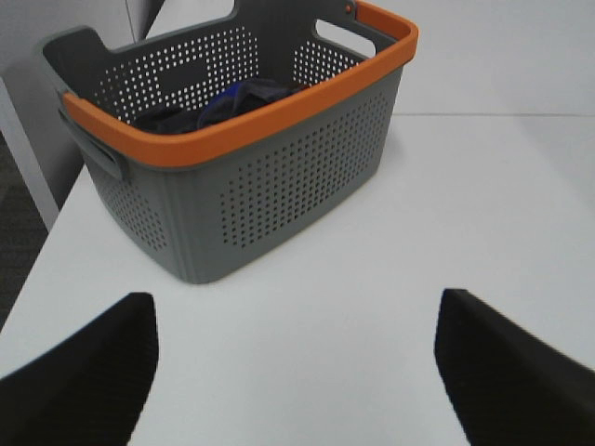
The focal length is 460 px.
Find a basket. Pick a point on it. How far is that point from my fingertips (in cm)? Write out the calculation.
Where the fingertips would meet: pixel (295, 323), depth ~ 12.1 cm
Basket: pixel (207, 199), depth ~ 40.5 cm
Ahead = object depth - fingertip depth = 40.5 - 12.1 = 28.4 cm
Right of the fingertips ~ -7.8 cm
Down from the fingertips ~ -3.5 cm
Straight-line distance = sqrt(ahead**2 + right**2 + down**2) = sqrt(28.4**2 + (-7.8)**2 + (-3.5)**2) = 29.7 cm
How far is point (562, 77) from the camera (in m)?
0.88
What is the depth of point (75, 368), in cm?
8.0
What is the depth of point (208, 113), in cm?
56.5
